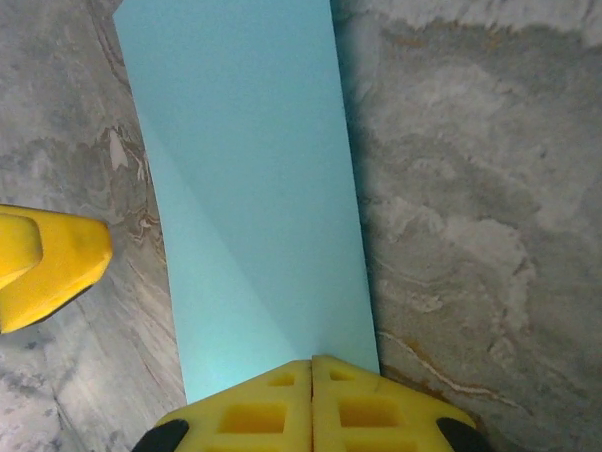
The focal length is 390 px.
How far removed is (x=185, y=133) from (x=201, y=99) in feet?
0.050

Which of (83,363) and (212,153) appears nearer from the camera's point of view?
(212,153)

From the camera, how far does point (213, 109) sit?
10.8cm

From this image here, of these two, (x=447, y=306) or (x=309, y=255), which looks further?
(x=309, y=255)

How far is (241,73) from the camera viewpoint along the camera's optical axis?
96 millimetres

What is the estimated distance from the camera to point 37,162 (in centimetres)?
33.6

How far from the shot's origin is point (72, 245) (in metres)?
0.165

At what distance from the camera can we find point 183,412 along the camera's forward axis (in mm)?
67

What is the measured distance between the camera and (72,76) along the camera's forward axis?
206mm

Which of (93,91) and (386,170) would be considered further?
(93,91)

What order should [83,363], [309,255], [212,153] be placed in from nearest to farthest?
[309,255] < [212,153] < [83,363]

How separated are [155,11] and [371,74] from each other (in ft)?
0.288

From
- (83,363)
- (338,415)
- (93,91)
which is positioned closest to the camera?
(338,415)

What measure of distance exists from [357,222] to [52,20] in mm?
230

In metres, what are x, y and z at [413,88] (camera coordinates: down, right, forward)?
(-0.022, 0.018, 0.063)

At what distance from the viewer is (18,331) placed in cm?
61.1

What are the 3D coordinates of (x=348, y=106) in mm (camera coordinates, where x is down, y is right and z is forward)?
(-23, 9, 74)

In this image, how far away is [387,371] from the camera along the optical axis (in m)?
0.080

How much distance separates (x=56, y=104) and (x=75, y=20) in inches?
3.04

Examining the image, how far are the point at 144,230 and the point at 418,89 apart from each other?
0.457 ft

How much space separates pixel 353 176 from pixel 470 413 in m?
0.047

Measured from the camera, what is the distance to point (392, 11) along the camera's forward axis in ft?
0.208

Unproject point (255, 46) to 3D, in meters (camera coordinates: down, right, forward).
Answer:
(-0.041, -0.010, 0.090)
